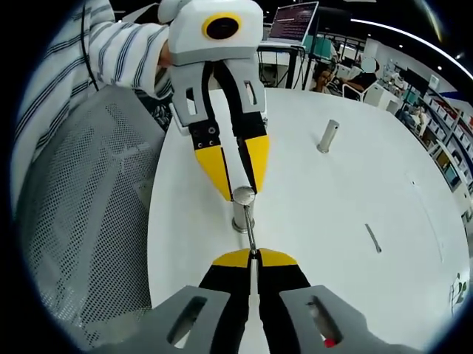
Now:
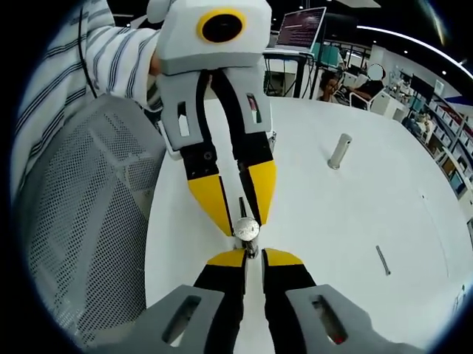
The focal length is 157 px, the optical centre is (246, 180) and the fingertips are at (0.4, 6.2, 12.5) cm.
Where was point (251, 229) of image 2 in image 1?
[247, 196]
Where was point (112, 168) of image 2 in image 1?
[113, 158]
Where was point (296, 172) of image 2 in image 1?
[288, 155]
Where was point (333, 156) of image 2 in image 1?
[322, 141]
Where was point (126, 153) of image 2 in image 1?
[127, 143]
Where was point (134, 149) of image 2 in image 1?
[134, 139]
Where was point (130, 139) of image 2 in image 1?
[130, 130]
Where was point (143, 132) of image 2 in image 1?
[143, 123]
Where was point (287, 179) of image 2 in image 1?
[279, 161]
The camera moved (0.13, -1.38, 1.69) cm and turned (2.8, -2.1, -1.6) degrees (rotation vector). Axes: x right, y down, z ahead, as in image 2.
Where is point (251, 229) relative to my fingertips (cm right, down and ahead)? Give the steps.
Match in image 1: (247, 196)
Lens distortion: small
Corrected for the turn = (247, 196) rotated by (-2.8, 2.1, 1.6) degrees = (252, 204)
Disparity in y = 204 - 229 = -25 px
Pixels from centre = 204 - 180 = 24 px
Depth = (focal length × move down - pixels from centre × move ahead) / disparity = (157 × (-1.38) - 24 × 1.69) / (-25) = (-216.66 - 40.56) / (-25) = -257.22 / (-25) = 10.3 cm
Right of the camera ≈ 0.3 cm
Down from the camera ≈ 3.4 cm
From the fingertips = (right, down, depth) - fingertips = (0.3, 3.4, 10.3) - (0.4, 6.2, 12.5) = (-0.1, -2.8, -2.2) cm
Between the fingers? no
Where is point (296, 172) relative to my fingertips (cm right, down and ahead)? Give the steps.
Match in image 1: (288, 155)
Lens distortion: small
Corrected for the turn = (288, 155) rotated by (-2.8, 2.1, 1.6) degrees = (295, 164)
Disparity in y = 164 - 172 = -8 px, too small to triangulate
Depth by eye ≈ 23.9 cm
Right of the camera ≈ 7.9 cm
Down from the camera ≈ -1.2 cm
From the fingertips = (right, down, depth) - fingertips = (7.9, -1.2, 23.9) - (0.4, 6.2, 12.5) = (7.5, -7.4, 11.4) cm
Between the fingers? no
